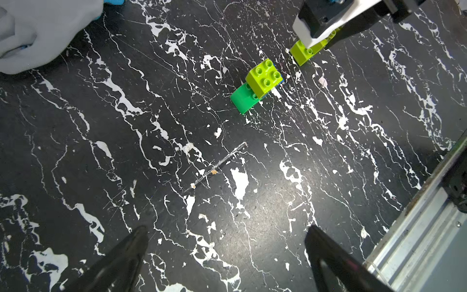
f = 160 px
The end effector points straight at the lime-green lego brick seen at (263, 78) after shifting 1.7 in to the right and 2.5 in up.
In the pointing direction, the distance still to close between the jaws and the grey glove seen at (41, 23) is 6.4 in.
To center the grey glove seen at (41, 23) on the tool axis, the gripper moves 8.4 in to the left and 4.7 in up.
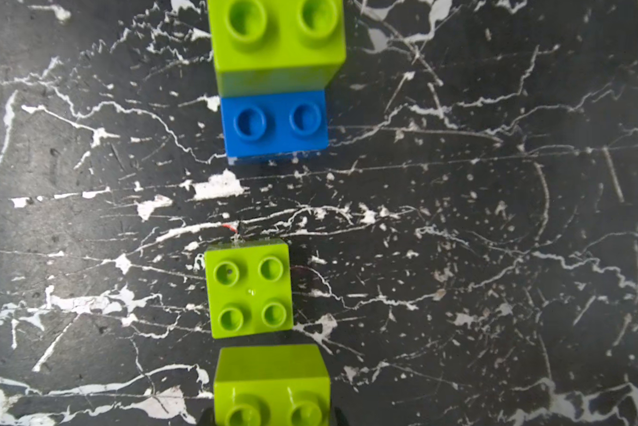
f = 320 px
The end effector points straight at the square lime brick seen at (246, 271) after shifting 0.5 in to the left and 1.1 in up.
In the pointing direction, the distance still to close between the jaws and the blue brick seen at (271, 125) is 1.4 in.
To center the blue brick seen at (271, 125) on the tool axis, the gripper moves 0.1 in to the left and 3.0 in up.
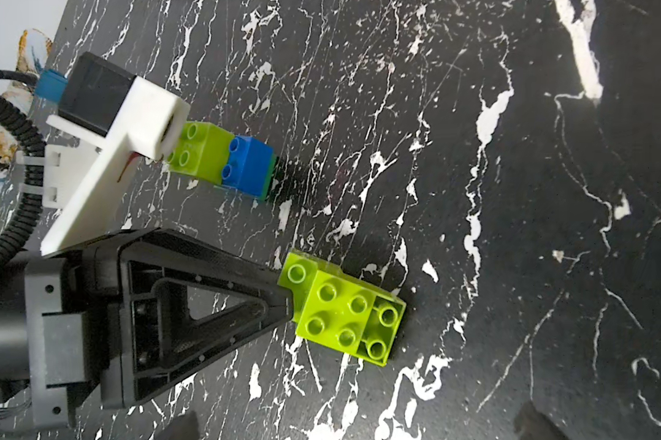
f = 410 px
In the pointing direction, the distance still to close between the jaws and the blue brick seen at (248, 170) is 6.9 in.
